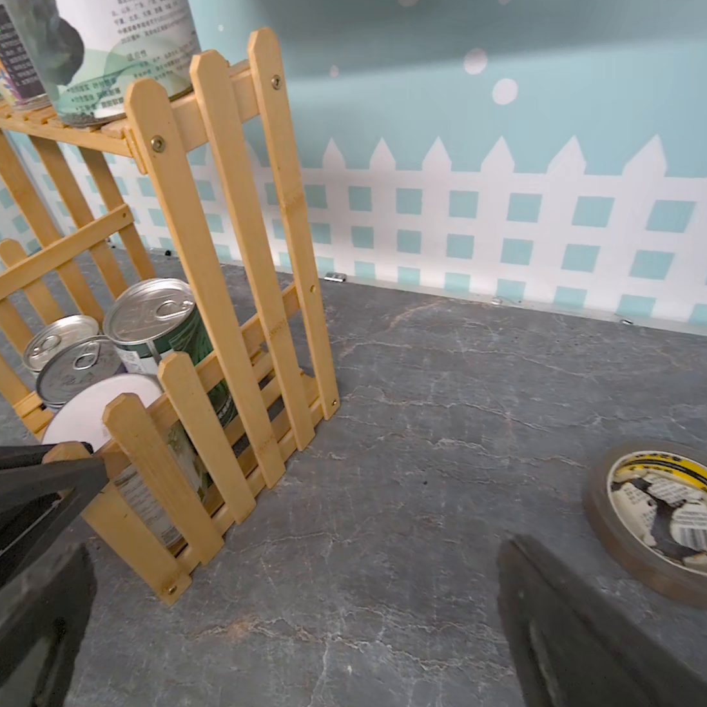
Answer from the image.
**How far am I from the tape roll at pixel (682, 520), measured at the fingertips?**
Distance is 329 mm.

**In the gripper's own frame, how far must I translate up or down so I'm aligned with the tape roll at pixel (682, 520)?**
Move the gripper 146 mm down.

